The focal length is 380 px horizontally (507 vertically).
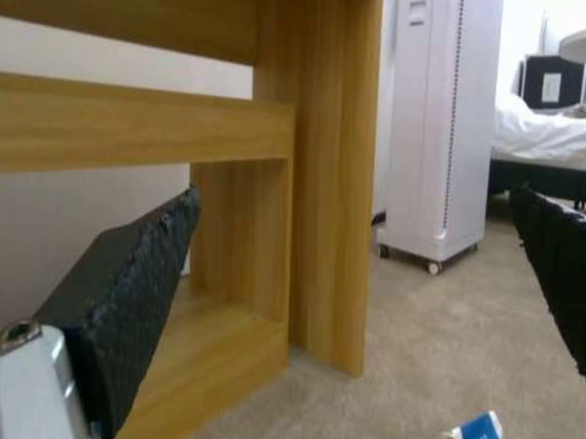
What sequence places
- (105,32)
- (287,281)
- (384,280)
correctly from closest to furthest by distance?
(105,32)
(287,281)
(384,280)

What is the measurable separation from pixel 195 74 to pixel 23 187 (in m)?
0.529

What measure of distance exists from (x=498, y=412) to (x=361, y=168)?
0.498m

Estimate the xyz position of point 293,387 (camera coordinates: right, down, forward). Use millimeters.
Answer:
(3, 284, 867)

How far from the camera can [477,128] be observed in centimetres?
157.3

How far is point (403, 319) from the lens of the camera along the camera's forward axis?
1.167 m

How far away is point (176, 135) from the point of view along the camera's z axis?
647 mm

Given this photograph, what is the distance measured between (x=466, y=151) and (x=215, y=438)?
1292 millimetres

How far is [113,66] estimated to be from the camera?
104.5cm

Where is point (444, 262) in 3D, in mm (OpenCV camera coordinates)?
(690, 147, 1671)

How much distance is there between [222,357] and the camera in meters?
0.802

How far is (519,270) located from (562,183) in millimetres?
963

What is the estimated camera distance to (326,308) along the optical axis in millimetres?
939

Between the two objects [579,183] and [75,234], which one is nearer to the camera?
[75,234]

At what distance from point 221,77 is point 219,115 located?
65.3 cm

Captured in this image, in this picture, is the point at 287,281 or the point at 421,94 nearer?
the point at 287,281

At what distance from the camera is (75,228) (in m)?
1.016

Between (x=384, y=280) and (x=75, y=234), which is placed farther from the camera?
(x=384, y=280)

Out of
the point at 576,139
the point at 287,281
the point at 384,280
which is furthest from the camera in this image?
the point at 576,139

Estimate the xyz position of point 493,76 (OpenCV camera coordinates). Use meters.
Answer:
(0.908, -0.485, 1.623)

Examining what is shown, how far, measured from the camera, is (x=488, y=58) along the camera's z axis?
1566 mm

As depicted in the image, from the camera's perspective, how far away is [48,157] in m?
0.517

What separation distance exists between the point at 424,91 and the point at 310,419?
108.3cm
